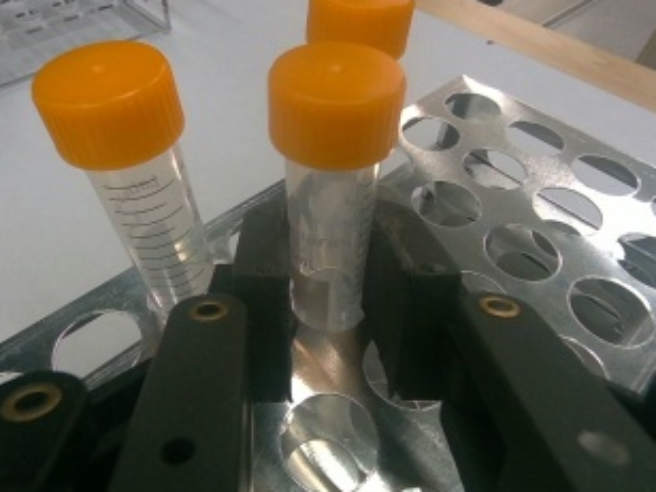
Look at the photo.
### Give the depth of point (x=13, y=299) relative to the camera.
18.4 cm

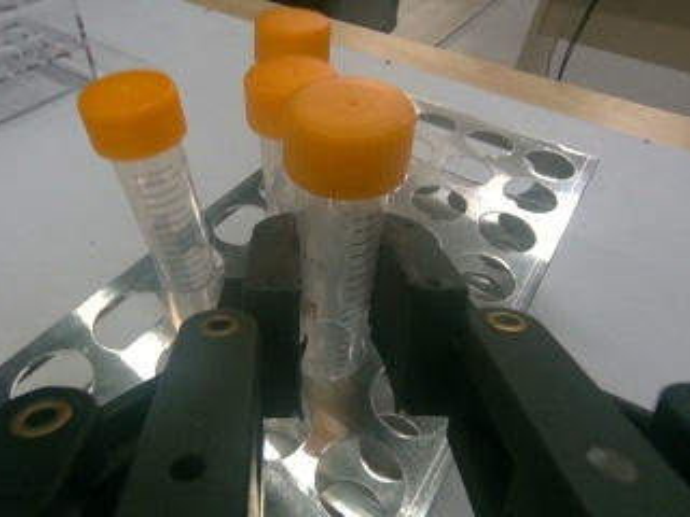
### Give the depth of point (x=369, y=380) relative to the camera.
10.0 cm

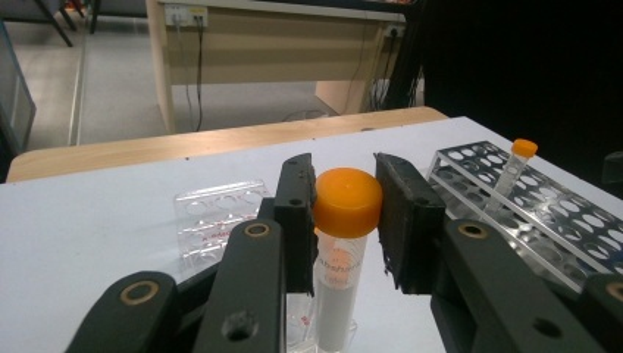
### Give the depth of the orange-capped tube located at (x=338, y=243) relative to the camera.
9.8 cm

